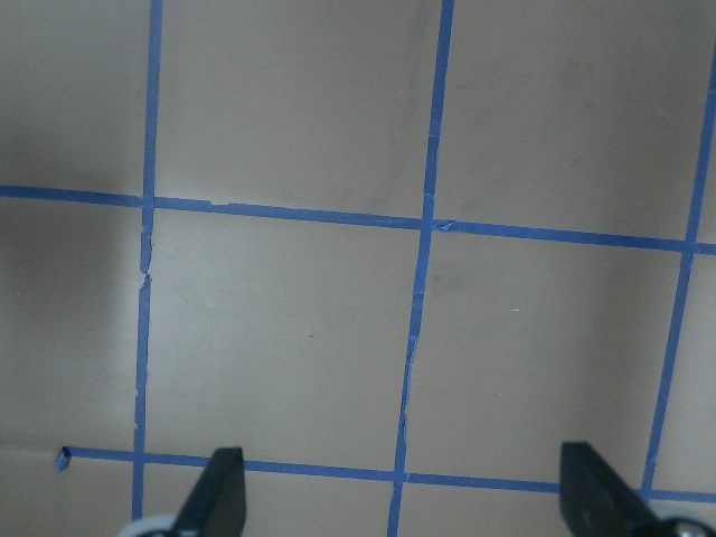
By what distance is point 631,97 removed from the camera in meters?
0.441

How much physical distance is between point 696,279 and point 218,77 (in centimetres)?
45.4

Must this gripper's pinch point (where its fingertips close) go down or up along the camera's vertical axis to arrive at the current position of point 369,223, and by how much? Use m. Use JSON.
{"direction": "up", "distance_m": 0.099}

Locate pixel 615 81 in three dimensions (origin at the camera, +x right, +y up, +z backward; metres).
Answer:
(0.217, 0.161, -0.439)

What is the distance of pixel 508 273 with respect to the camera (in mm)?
461

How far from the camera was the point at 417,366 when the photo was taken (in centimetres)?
47.2

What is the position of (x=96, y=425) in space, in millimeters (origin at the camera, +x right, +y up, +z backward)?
(-242, -143, -476)

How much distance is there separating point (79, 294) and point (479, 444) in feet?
1.267

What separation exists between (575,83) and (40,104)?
1.485 ft

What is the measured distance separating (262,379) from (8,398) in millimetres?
233

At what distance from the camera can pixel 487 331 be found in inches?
18.42

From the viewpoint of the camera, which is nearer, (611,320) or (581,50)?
(581,50)

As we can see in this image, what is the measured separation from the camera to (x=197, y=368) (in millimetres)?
470

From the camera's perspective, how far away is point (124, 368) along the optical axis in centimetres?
46.9

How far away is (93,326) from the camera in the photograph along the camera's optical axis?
18.23 inches

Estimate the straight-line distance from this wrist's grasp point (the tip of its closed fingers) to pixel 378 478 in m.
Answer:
0.354

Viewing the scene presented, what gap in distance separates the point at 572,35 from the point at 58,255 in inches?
18.86

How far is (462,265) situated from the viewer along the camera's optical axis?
0.459 meters

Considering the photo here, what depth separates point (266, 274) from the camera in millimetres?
459

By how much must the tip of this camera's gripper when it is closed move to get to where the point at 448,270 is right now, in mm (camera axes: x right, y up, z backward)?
(66, 58, -299)

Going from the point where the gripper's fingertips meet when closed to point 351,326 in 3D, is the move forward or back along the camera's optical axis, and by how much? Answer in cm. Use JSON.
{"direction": "forward", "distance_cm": 30.6}

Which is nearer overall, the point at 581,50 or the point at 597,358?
the point at 581,50

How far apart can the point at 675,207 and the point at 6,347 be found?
1.995 ft

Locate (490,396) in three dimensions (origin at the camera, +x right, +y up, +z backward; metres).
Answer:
(0.120, -0.116, -0.477)

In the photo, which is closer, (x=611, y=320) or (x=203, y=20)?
(x=203, y=20)
